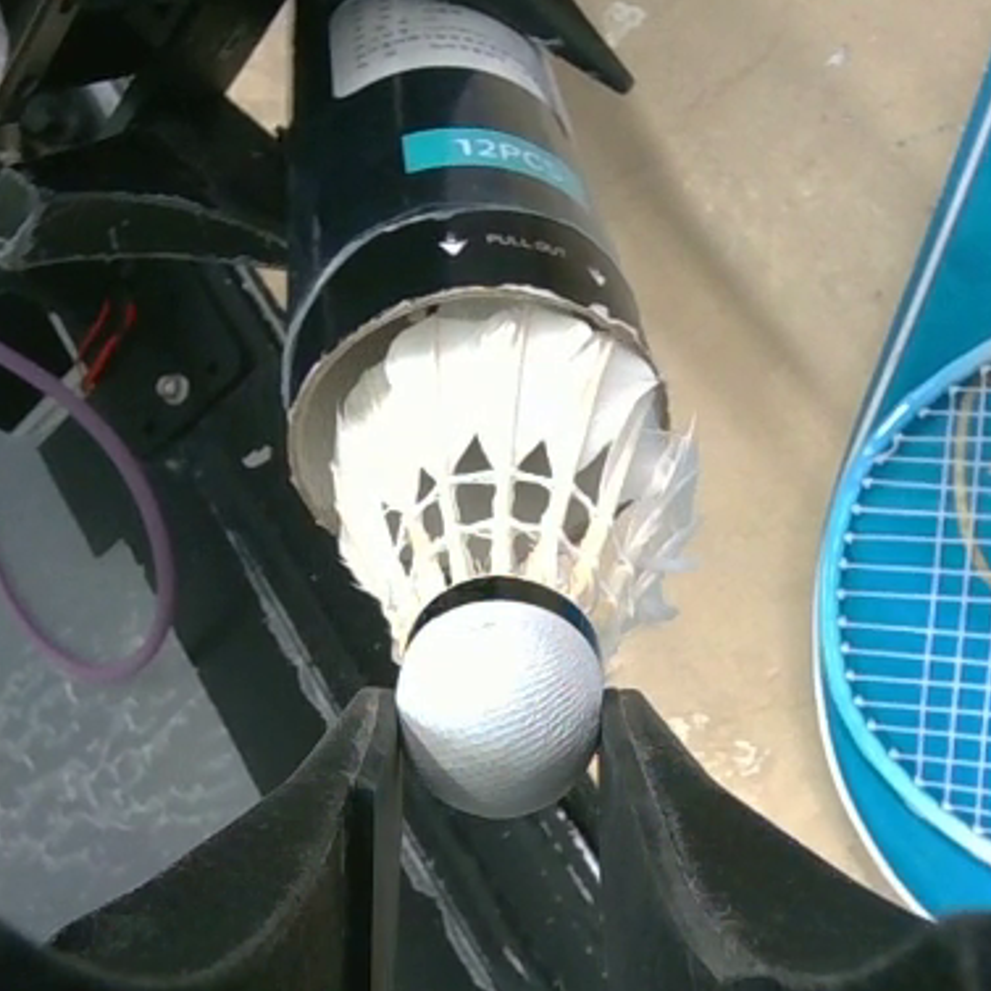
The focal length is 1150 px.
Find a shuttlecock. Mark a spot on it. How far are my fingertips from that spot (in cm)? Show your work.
Where the fingertips would meet: at (503, 708), depth ≈ 15.0 cm
Shuttlecock: at (513, 469), depth ≈ 16.6 cm
Forward = object depth - fingertip depth = 16.6 - 15.0 = 1.6 cm
Right of the fingertips ≈ 0.1 cm
Down from the fingertips ≈ -3.3 cm
Distance = √(forward² + right² + down²) = √(1.6² + 0.1² + (-3.3)²) = 3.7 cm
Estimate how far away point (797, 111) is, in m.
0.40
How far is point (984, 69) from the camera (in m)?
0.38
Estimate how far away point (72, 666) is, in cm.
51.8
